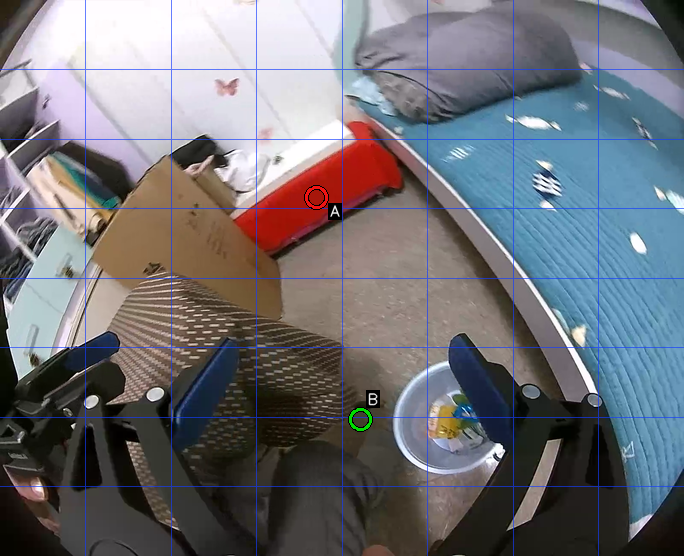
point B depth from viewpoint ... 75.9cm
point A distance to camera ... 120.4cm
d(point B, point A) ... 95.3cm
